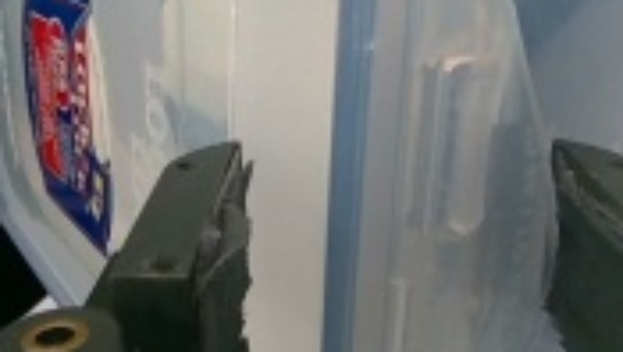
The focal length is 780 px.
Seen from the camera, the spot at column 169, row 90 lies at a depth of 5.9in.
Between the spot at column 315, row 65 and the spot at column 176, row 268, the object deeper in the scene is the spot at column 315, row 65.
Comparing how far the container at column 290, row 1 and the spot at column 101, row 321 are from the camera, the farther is the container at column 290, row 1.
